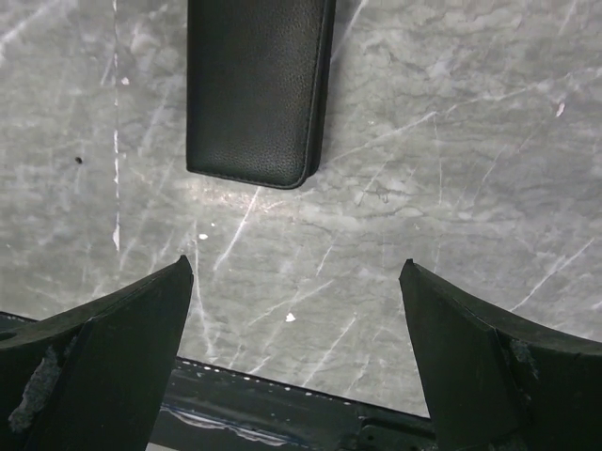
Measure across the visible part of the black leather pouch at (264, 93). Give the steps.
Physical size ≈ 10.0 cm
Endpoints: (187, 92), (325, 94)
Size in pixels = √((325 - 187)² + (94 - 92)²) = 138 px
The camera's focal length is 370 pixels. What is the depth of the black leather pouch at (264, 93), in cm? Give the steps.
Depth = focal length × physical size / size in pixels = 370 × 10.0 / 138 = 26.8 cm
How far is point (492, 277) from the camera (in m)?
0.29
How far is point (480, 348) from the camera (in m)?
0.08
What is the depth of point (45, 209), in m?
0.35
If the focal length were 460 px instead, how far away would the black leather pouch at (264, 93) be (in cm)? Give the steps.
Depth = focal length × physical size / size in pixels = 460 × 10.0 / 138 = 33.3 cm
